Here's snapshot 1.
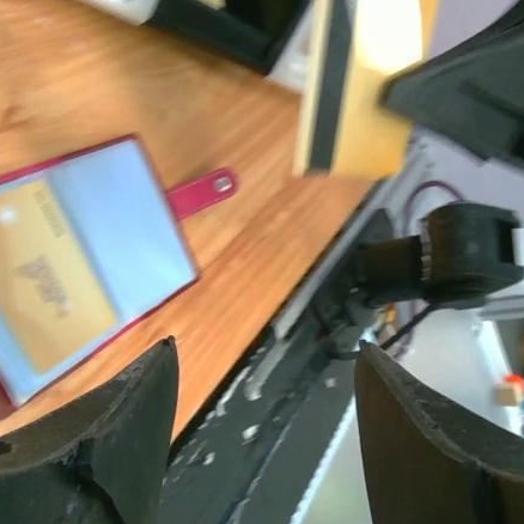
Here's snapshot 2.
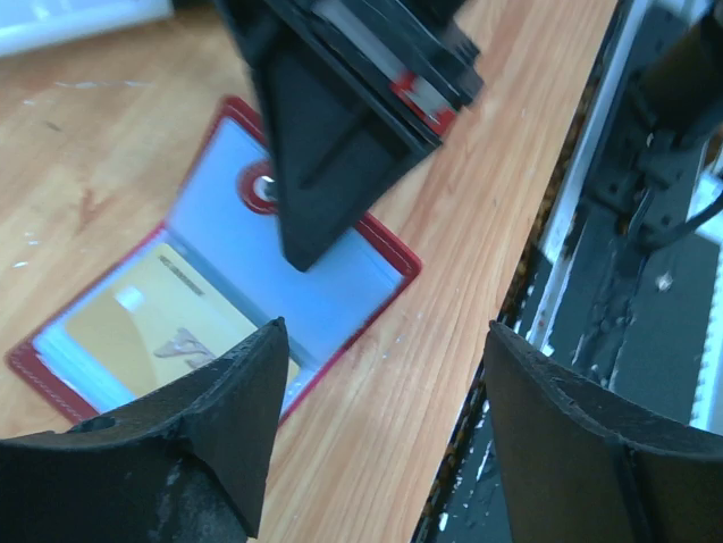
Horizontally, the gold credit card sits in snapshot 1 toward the left.
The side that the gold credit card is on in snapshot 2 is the left.
